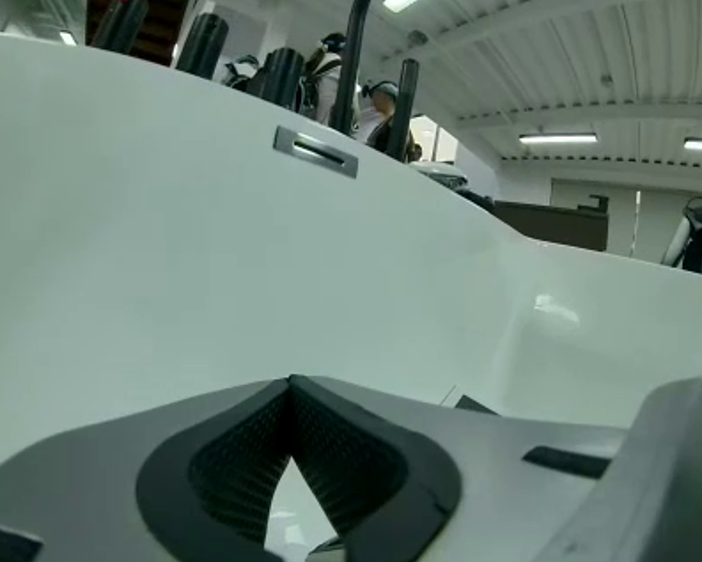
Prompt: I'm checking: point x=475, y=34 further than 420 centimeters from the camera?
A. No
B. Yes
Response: A

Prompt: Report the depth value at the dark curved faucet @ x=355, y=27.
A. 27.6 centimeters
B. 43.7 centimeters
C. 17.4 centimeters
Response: A

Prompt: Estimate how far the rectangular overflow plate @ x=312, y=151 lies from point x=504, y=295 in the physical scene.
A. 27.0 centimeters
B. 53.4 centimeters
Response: B

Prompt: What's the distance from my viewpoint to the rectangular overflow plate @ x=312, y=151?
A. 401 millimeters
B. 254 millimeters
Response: B

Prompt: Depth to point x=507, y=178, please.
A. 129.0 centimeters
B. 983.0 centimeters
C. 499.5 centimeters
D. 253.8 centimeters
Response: C

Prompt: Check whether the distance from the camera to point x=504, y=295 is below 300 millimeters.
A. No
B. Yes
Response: A

